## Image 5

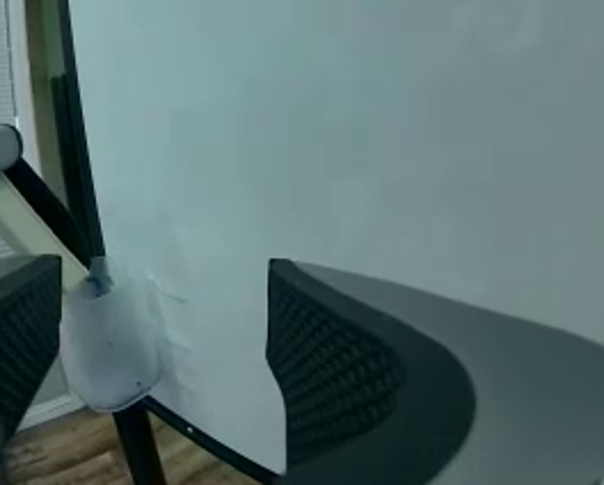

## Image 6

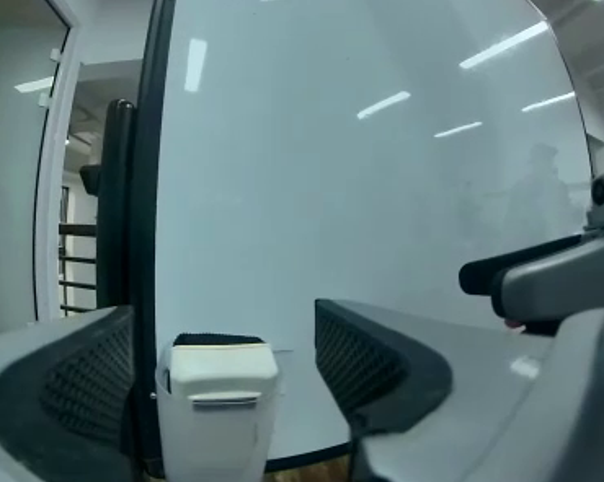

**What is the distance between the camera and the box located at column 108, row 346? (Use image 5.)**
22.4 cm.

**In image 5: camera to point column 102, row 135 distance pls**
23.3 cm.

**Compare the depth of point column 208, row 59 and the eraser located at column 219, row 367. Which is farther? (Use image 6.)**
Point column 208, row 59.

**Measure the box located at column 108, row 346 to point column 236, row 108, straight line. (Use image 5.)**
18.3 cm.

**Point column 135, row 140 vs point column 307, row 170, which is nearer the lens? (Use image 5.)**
Point column 307, row 170.

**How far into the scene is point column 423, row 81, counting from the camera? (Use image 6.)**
24.0 cm.

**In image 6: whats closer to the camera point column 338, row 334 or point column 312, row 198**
Point column 338, row 334.

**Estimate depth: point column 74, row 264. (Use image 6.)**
130.9 cm.

